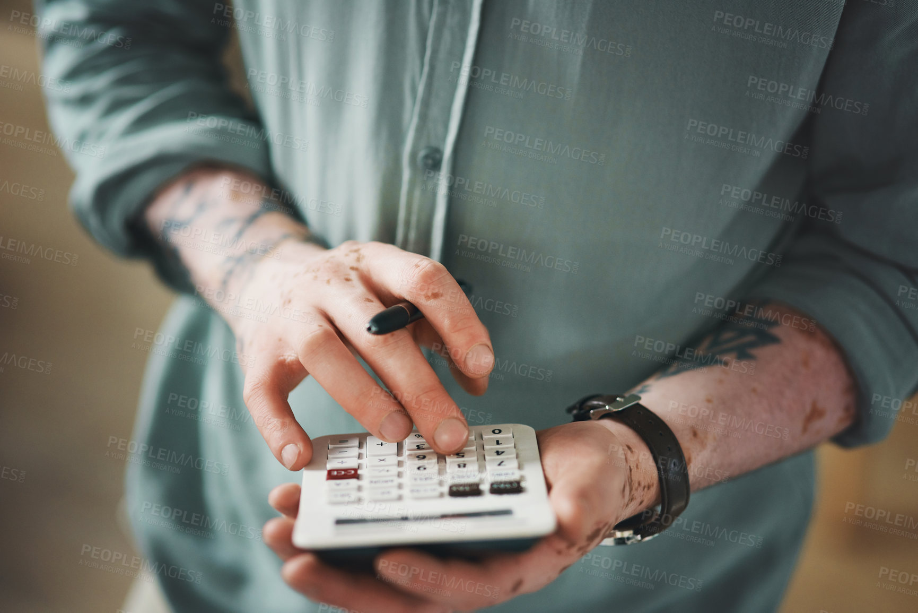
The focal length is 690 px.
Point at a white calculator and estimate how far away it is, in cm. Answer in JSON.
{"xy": [423, 495], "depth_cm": 28.1}
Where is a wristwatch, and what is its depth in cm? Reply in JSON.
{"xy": [661, 458], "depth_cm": 31.7}
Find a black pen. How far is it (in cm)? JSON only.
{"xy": [401, 315], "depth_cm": 29.6}
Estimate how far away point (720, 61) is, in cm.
32.9
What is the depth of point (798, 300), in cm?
36.6
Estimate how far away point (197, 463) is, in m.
0.434
